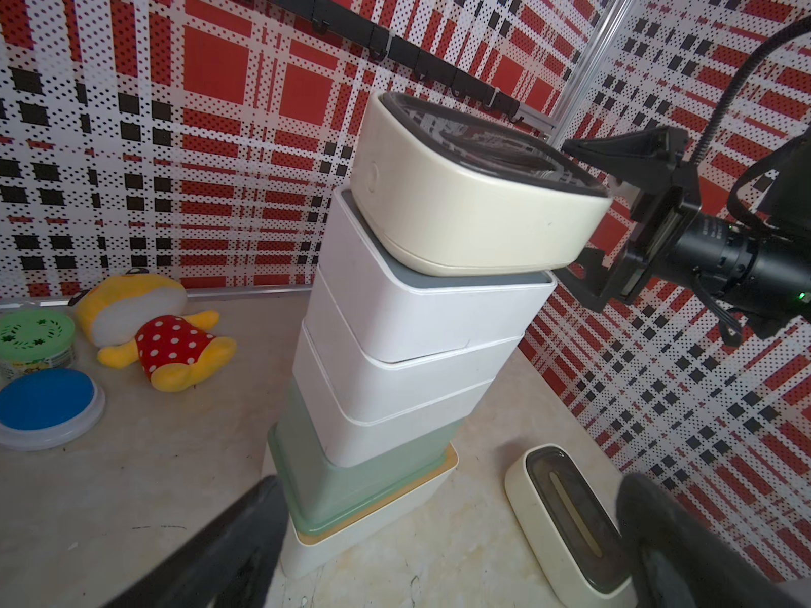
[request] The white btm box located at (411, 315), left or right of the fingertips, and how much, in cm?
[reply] Estimate: 2.5 cm to the left.
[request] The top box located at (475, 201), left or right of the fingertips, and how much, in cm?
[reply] Estimate: 1.3 cm to the right.
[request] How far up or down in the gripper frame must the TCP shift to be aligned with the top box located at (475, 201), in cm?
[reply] For the arm to point straight at the top box located at (475, 201), its up/down shift in the end effector's frame is 4.9 cm up.
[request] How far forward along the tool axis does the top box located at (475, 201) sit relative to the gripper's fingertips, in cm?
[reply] The top box located at (475, 201) is 12.5 cm ahead.
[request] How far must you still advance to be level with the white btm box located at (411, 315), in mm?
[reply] Roughly 125 mm ahead of the tips.
